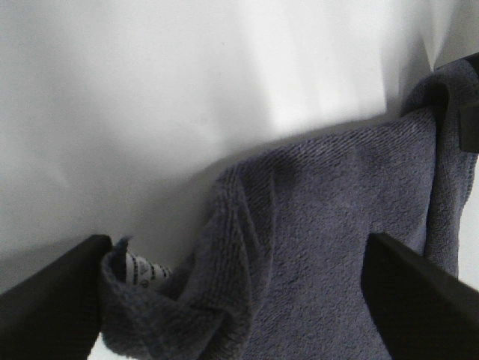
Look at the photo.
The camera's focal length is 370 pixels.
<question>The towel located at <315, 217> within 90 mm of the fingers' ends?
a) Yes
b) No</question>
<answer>a)</answer>
